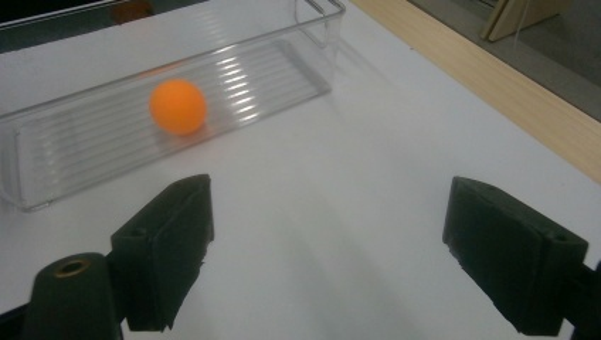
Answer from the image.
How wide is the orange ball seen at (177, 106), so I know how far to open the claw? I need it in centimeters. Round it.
4 centimetres
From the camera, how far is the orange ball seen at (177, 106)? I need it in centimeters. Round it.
22 centimetres
